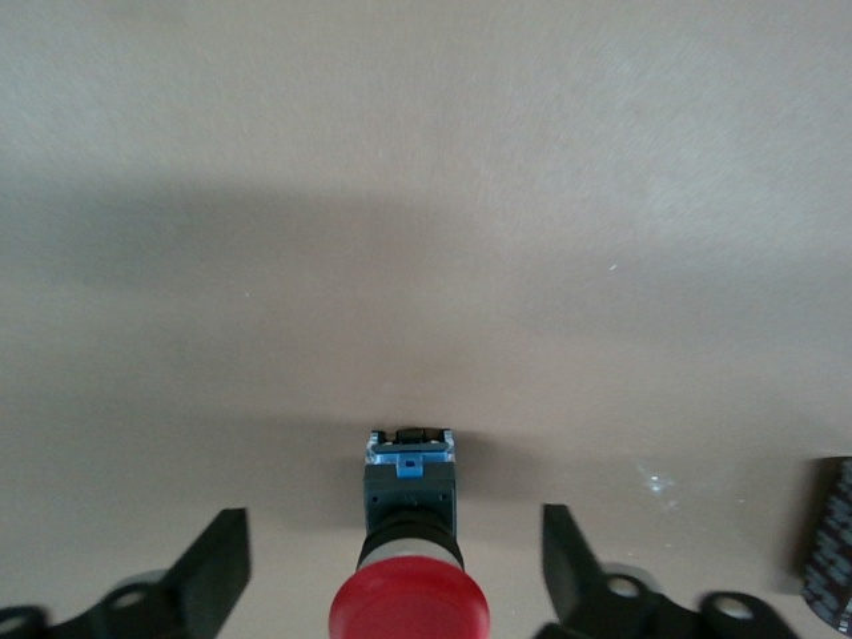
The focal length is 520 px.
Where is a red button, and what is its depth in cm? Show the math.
Location: (404, 598)
Endpoints: (336, 597), (483, 597)
Span in the image = 483 − 336 = 147 px
Physical span ≈ 3.8 cm
Depth = focal length × physical span / span in the image = 520 × 3.8 / 147 = 13.4 cm
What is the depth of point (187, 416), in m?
0.184
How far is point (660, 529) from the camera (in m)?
0.204
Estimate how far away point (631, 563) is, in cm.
20.8
